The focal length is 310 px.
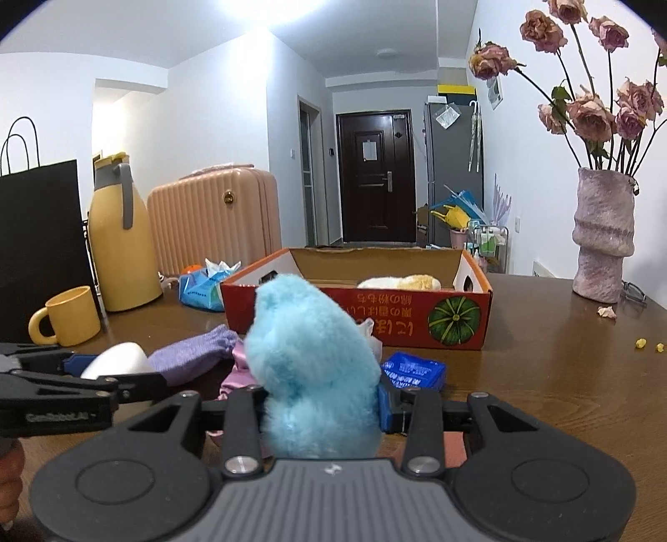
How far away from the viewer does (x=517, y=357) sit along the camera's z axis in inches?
11.83

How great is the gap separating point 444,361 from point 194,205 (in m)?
0.567

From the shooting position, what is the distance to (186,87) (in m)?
2.530

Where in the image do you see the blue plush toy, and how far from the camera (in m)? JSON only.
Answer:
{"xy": [311, 367], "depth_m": 0.097}

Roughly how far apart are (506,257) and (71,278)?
2199mm

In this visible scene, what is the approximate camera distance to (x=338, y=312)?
108 mm

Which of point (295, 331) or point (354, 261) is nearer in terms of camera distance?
point (295, 331)

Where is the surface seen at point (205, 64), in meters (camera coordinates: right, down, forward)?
(-1.385, -2.532, 2.388)

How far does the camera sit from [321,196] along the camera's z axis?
3.998 metres

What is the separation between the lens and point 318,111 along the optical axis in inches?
144.98

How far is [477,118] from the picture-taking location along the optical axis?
235.4 cm

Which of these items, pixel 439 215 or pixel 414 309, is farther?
pixel 439 215

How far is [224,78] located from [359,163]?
258.0cm

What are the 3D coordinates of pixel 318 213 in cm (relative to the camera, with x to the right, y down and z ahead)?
(-21.1, -115.9, 401.3)

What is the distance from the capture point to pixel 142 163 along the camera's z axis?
301.0 centimetres

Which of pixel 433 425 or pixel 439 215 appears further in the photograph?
pixel 439 215

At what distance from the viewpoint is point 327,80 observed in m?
3.849

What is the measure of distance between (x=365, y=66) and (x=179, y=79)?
2.478 metres
